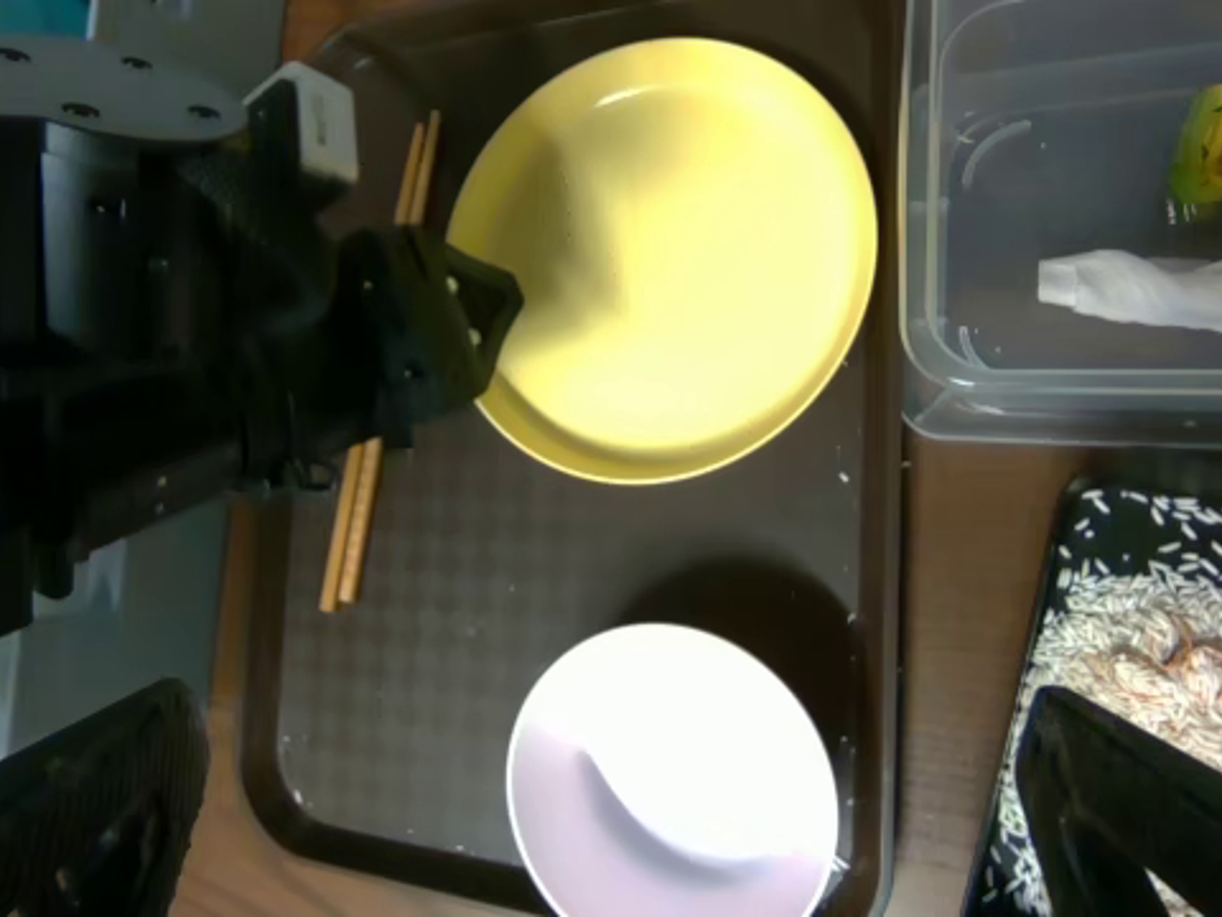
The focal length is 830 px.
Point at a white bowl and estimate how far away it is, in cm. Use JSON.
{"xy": [673, 806], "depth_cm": 32.3}
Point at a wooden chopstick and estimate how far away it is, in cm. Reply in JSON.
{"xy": [362, 469], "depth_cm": 39.1}
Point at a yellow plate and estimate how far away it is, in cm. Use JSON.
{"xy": [668, 199], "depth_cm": 35.2}
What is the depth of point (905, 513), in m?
0.310
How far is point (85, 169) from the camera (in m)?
0.162
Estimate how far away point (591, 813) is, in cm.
32.2
